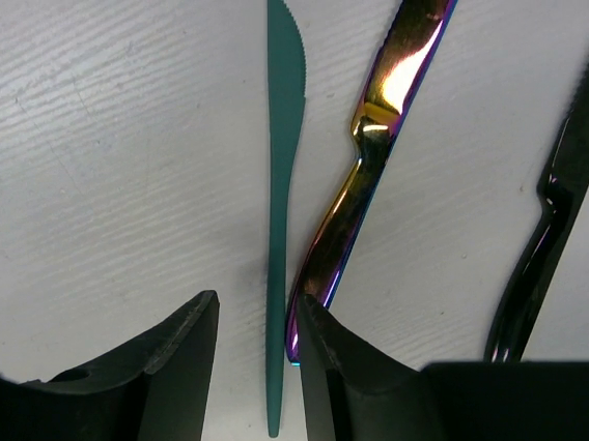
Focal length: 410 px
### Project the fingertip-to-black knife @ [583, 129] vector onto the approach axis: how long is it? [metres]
0.058

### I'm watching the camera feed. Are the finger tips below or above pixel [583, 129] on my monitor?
below

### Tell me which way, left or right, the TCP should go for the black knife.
right

